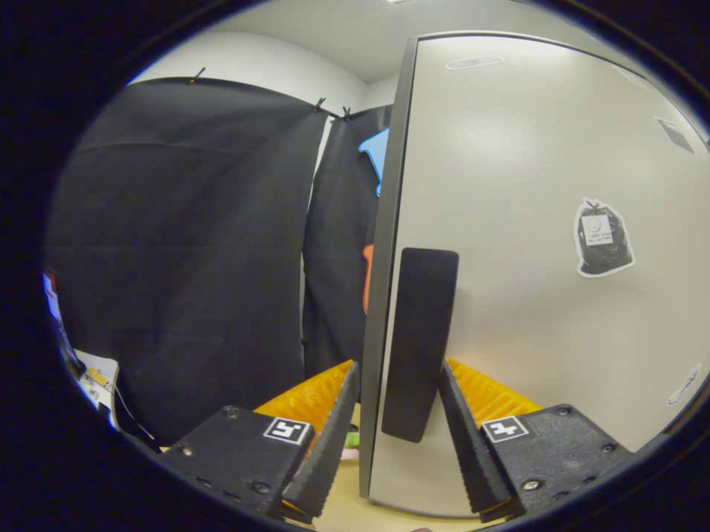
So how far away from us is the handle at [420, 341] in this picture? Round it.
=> 0.12 m
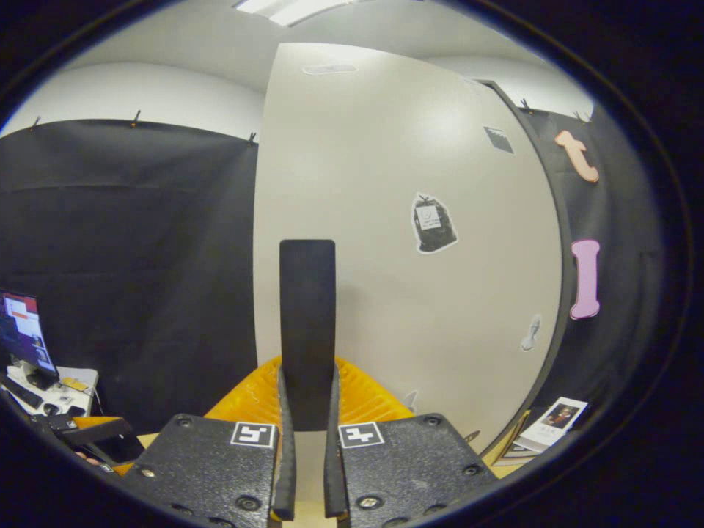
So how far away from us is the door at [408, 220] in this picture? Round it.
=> 0.20 m
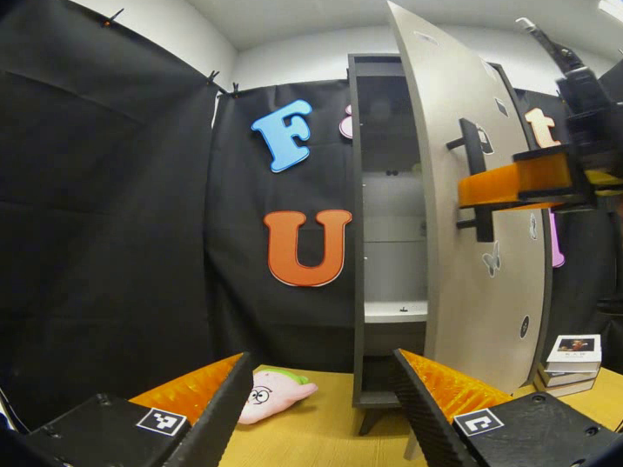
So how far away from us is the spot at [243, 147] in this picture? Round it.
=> 1.04 m
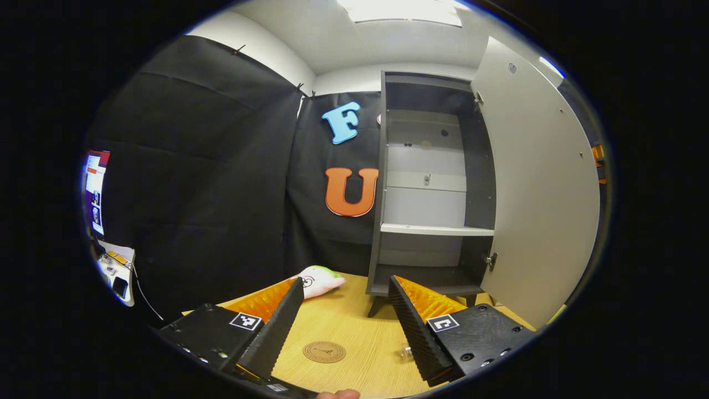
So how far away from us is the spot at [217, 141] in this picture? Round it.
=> 0.62 m
